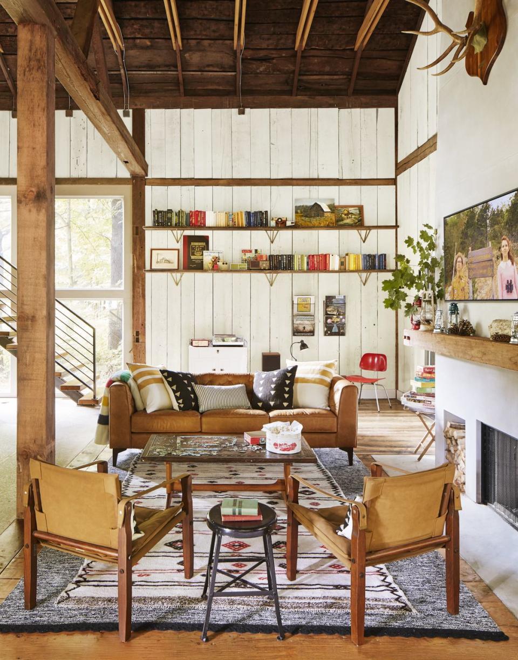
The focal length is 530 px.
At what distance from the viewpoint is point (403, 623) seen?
2.46 meters

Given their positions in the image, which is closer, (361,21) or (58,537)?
(58,537)

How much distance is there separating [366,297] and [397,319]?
59cm

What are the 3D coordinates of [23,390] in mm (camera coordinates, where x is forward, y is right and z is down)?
(3537, -1586, 411)

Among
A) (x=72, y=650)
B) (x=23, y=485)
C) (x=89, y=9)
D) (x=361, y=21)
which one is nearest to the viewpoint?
(x=72, y=650)

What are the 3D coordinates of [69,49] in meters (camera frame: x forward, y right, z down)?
(3.97, -1.44, -2.12)

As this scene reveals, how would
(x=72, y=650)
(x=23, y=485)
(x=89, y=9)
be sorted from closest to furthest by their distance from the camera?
(x=72, y=650) < (x=23, y=485) < (x=89, y=9)

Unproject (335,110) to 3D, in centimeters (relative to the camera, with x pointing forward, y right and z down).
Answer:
(820, 120, -342)

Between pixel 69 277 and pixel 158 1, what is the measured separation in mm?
4153

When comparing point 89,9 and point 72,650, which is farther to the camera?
point 89,9

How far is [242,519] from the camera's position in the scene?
2.39m

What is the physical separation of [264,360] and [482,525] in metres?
4.78

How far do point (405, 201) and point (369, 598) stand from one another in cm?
637

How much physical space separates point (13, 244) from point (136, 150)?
2745 millimetres

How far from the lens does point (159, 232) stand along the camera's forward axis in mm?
8227

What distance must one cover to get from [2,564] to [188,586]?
114cm

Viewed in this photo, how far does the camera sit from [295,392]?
5.30 meters

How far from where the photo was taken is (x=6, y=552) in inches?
125

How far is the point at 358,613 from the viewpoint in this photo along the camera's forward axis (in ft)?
7.48

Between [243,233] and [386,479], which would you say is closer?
[386,479]

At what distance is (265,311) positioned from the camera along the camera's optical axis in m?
8.32

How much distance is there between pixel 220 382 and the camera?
554cm

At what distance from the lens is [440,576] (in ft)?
9.60
